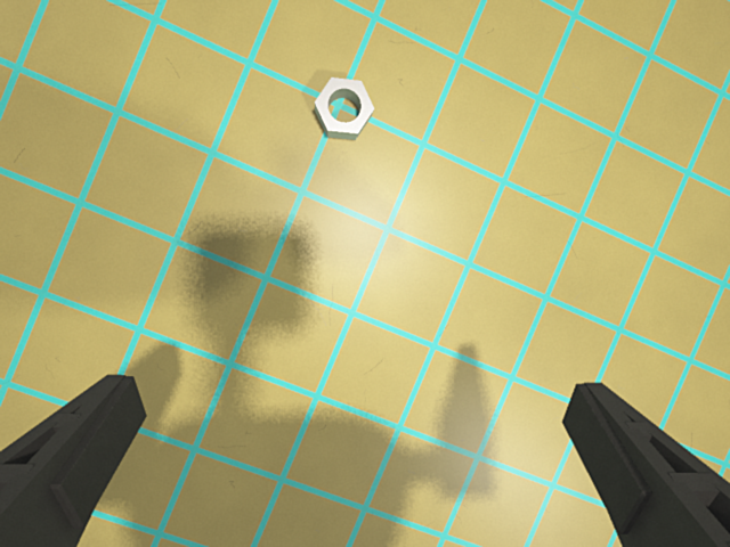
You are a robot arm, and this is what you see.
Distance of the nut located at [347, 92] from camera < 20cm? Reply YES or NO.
YES.
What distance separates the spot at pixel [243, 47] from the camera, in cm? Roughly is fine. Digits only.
16
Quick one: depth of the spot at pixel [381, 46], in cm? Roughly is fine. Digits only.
17
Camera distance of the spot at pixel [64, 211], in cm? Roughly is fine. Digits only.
16
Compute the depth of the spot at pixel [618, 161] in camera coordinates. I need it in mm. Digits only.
179
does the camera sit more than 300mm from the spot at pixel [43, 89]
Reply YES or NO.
NO.
